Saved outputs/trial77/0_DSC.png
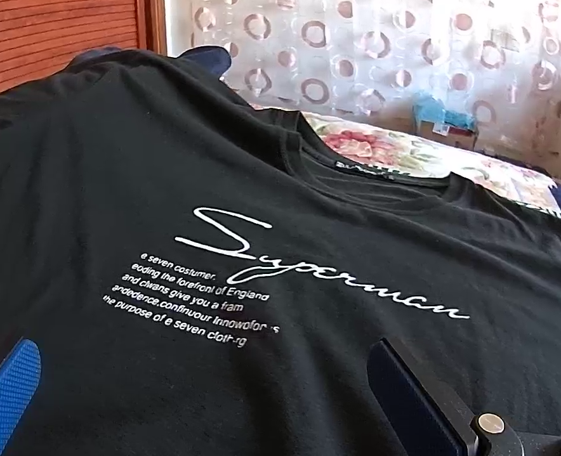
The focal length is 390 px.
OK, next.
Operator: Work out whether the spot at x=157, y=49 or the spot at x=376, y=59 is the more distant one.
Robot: The spot at x=376, y=59.
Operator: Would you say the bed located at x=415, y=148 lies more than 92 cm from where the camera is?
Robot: Yes.
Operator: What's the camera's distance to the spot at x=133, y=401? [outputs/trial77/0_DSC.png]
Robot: 16.4 cm.
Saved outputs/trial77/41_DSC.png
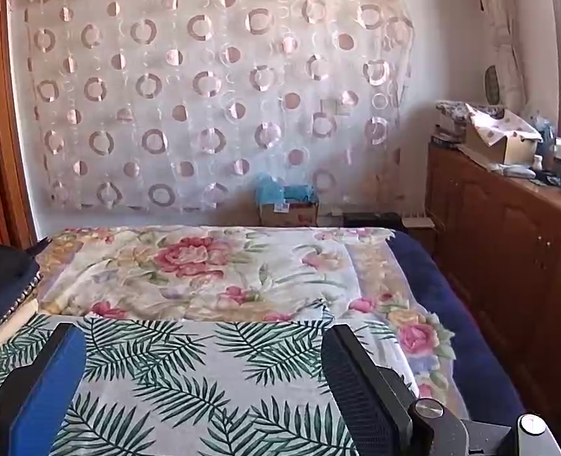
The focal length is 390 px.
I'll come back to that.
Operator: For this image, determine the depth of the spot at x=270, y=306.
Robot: 106.0 cm.
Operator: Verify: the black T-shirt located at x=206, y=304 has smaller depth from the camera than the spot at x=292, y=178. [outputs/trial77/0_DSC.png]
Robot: Yes.
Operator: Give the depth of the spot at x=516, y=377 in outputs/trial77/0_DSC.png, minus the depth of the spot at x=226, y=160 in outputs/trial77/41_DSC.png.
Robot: -195.2 cm.
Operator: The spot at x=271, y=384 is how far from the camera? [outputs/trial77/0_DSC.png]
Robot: 17.5 cm.
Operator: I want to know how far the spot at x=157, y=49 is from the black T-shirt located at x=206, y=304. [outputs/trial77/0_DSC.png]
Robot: 127.2 cm.
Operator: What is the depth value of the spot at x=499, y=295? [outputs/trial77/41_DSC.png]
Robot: 149.7 cm.
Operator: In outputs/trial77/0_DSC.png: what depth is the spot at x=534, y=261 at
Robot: 28.2 cm.
